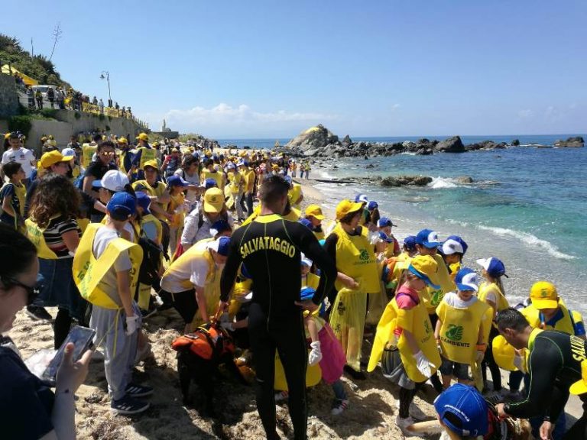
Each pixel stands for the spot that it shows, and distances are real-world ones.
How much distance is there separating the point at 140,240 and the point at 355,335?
2.56 metres

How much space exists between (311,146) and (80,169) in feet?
217

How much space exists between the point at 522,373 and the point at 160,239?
14.7ft

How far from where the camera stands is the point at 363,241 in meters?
4.38

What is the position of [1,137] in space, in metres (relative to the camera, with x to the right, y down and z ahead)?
(-11.37, -3.20, 15.47)

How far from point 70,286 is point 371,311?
369 cm

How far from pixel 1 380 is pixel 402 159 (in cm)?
6117

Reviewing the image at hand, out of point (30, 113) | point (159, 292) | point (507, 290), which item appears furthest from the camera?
point (30, 113)

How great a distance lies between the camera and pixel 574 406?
467cm

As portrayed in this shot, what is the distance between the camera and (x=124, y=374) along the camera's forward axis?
3.45 metres

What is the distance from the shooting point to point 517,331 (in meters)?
3.03

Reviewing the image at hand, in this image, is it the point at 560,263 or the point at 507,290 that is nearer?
the point at 507,290

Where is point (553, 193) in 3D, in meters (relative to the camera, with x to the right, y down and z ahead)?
(17.65, -1.79, 26.97)

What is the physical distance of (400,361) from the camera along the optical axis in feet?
12.3

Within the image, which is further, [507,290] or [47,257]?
[507,290]

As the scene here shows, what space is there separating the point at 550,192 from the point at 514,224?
13.2m

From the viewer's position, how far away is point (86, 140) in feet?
71.1

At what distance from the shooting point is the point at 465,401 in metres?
2.17

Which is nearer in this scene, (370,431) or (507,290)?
(370,431)

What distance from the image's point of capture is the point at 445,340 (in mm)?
4113

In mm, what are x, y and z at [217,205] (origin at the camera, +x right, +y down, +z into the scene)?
(-932, -183, 4871)

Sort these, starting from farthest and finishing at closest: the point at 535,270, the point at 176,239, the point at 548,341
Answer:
the point at 535,270 → the point at 176,239 → the point at 548,341

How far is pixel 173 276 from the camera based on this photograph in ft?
13.1
